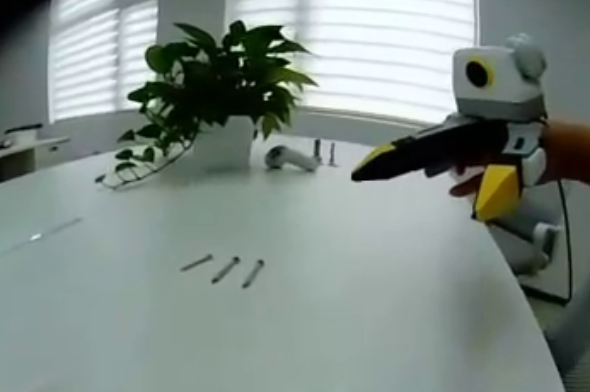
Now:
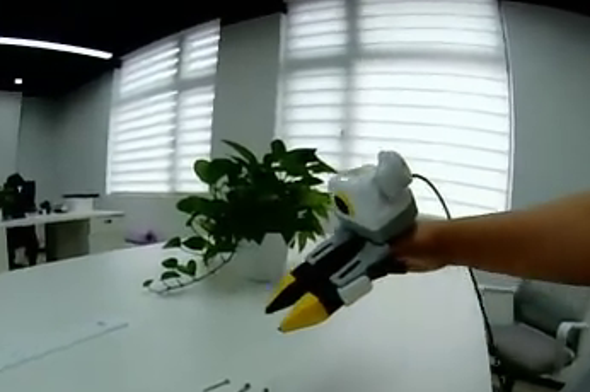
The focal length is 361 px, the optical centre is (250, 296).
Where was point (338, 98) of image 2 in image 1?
[293, 2]
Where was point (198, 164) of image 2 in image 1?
[149, 53]
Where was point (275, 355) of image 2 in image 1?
[260, 229]
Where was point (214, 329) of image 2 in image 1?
[182, 212]
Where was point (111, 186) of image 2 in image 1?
[54, 114]
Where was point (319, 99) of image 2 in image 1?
[272, 4]
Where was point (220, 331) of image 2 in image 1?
[190, 213]
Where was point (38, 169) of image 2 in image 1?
out of view
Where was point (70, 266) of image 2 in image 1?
[15, 184]
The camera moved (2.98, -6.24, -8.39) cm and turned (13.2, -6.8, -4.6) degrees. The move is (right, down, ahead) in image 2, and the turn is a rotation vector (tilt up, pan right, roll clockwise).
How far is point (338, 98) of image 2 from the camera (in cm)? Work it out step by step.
Same point in image 1: (293, 2)
Lens distortion: too large to triangulate
Depth ≈ 226.0 cm
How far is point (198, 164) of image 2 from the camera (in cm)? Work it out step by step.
Same point in image 1: (149, 53)
Lens distortion: too large to triangulate
Depth ≈ 87.0 cm
